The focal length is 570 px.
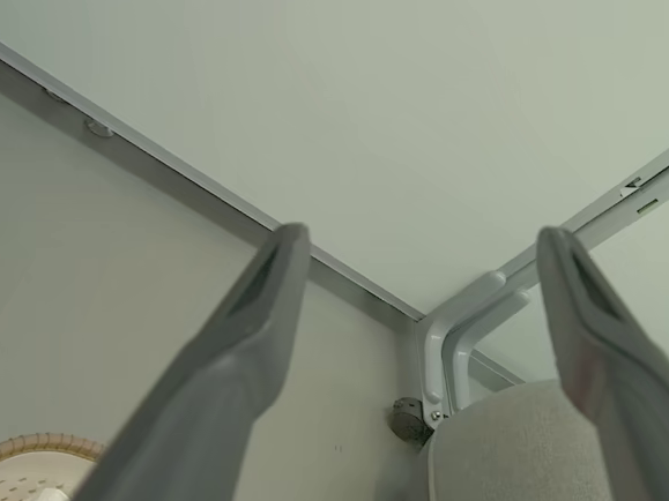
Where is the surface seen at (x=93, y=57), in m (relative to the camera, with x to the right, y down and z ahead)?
(-0.277, -0.224, 0.675)

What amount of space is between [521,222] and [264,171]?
0.38 metres

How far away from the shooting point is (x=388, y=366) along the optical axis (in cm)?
94.6

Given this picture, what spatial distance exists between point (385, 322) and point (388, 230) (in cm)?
23.0

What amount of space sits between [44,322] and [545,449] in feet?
1.76

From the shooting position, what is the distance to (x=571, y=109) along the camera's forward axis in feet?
2.26

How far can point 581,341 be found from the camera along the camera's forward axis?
0.262 ft

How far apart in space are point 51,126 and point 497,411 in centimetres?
66.6

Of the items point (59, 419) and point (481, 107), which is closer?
point (59, 419)

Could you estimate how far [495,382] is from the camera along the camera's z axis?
104.1 centimetres

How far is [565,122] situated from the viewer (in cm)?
70.4

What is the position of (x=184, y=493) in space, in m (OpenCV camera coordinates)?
(-0.017, 0.028, 0.068)

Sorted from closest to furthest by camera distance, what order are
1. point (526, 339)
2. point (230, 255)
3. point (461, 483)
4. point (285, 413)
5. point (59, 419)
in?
point (59, 419) < point (461, 483) < point (285, 413) < point (230, 255) < point (526, 339)

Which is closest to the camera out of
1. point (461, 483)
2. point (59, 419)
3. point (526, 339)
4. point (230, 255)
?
point (59, 419)

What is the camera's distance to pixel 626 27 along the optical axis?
0.62 m

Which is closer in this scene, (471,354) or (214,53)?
(214,53)

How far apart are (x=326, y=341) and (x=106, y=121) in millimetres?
429

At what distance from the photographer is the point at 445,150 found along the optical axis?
0.74 metres

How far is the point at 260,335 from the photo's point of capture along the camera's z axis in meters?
0.08

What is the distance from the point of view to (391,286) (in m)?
0.92

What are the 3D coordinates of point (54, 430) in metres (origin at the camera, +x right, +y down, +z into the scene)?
(-0.256, 0.166, 0.563)

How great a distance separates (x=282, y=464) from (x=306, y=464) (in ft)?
0.12

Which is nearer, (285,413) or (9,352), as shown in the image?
(9,352)
